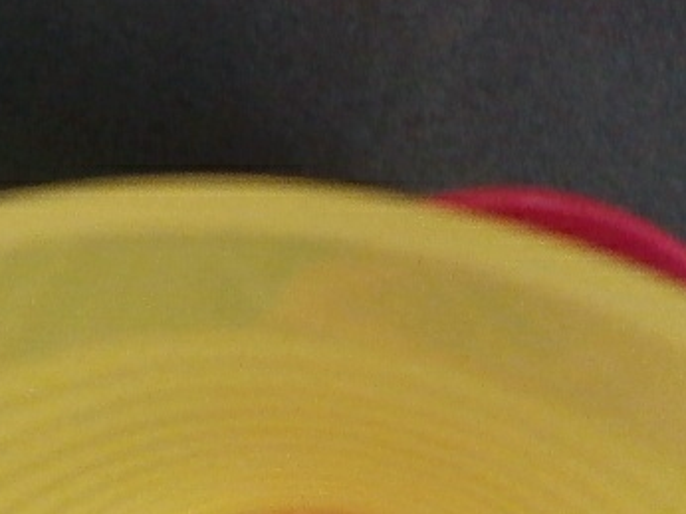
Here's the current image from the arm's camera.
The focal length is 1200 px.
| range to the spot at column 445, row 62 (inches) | 9.1 |
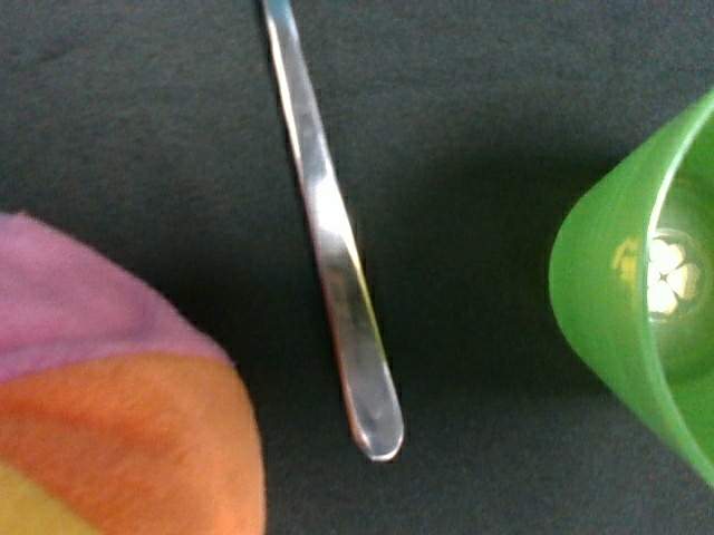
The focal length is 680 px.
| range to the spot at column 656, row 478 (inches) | 6.8 |
